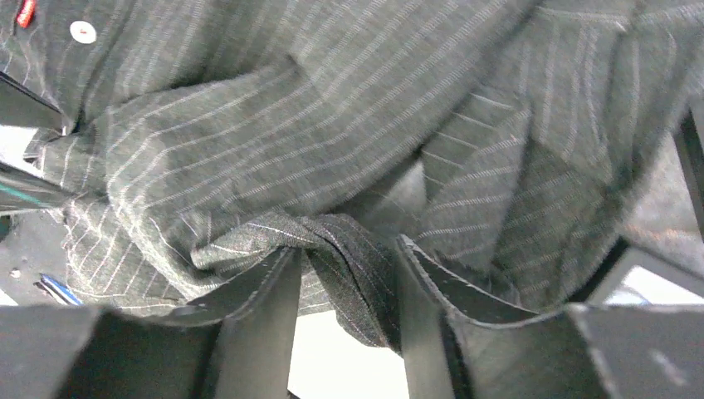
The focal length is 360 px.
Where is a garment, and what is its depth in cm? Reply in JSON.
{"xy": [247, 107], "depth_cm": 18.6}
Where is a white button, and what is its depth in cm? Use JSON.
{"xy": [84, 33], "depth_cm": 20.0}
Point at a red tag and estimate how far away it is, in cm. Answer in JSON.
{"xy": [22, 20], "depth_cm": 21.8}
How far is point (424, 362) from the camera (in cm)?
9.2
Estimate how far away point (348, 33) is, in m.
0.19
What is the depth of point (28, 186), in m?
0.17
